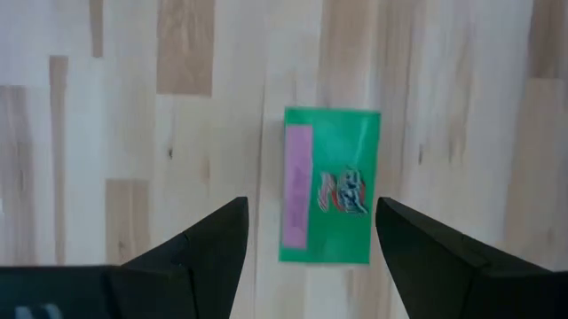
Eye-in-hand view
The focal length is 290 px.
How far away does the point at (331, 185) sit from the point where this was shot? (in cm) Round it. 12 cm.
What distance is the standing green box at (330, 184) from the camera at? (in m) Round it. 0.12 m.
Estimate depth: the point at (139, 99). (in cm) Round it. 24 cm.
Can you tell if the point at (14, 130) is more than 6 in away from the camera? Yes.
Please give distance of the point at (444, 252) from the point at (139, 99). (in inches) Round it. 10 in.
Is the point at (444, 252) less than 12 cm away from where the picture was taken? Yes.
